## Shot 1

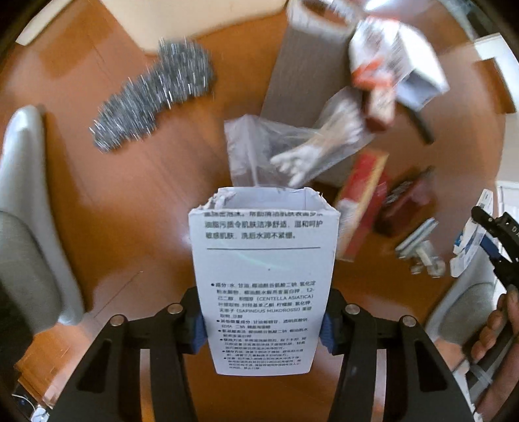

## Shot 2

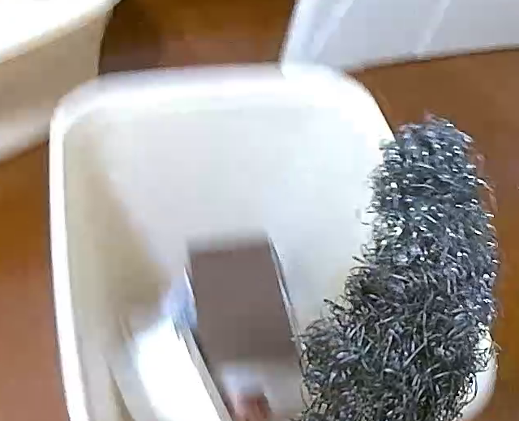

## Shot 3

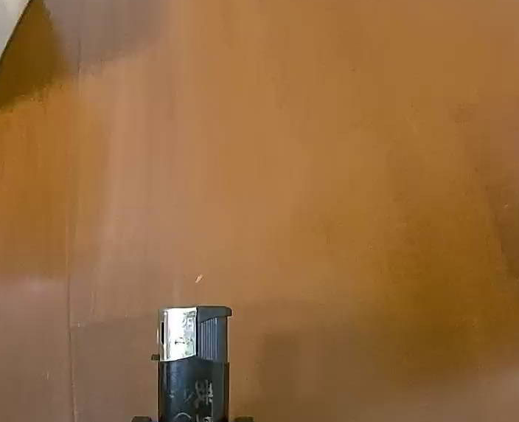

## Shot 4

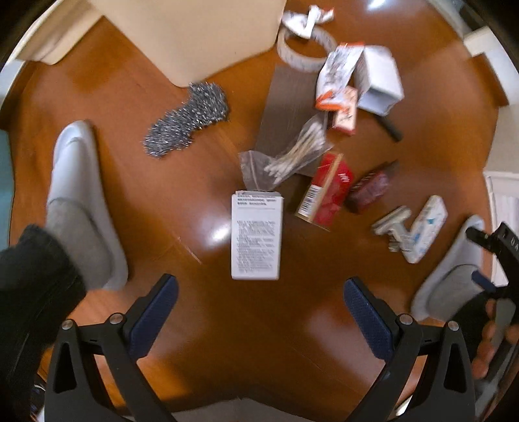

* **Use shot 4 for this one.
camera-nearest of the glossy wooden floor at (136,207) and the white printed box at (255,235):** the white printed box
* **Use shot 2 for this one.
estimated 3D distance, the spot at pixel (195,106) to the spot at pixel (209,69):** 45 cm
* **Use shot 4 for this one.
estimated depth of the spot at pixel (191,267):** 27 cm
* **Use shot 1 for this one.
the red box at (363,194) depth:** 12 cm
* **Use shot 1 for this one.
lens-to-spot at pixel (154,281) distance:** 13 cm
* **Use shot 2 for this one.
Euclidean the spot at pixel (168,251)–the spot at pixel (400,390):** 35 cm
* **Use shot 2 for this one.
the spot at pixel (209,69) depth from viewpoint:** 75 cm
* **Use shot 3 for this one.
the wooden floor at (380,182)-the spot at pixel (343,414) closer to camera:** the spot at pixel (343,414)
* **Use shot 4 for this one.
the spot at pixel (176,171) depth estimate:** 25 cm
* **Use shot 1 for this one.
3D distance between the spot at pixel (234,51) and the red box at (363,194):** 13 cm
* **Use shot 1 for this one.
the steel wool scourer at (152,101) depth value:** 11 cm
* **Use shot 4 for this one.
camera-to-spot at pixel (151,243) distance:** 26 cm
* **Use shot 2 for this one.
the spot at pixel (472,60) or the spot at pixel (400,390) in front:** the spot at pixel (400,390)
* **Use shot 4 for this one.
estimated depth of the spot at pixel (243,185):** 25 cm
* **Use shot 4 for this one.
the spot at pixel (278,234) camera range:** 22 cm
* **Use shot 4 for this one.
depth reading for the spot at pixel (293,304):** 28 cm
